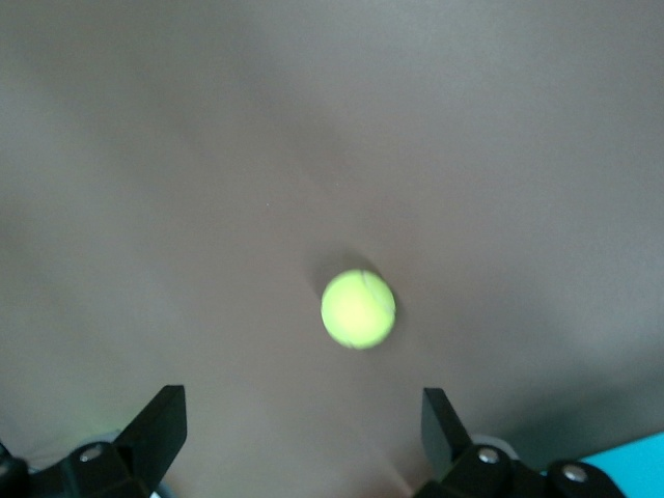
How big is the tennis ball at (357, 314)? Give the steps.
Physical size: about 7.0 cm
Opposite edges: (357, 270), (357, 348)
Apparent size = 348 - 270 = 78 px
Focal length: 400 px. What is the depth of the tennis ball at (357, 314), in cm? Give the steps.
Depth = focal length * physical size / apparent size = 400 * 7.0 / 78 = 35.9 cm
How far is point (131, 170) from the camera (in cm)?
43.6
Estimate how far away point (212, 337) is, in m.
0.47
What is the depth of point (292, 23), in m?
0.34
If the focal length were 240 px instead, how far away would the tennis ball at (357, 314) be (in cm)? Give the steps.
Depth = focal length * physical size / apparent size = 240 * 7.0 / 78 = 21.5 cm
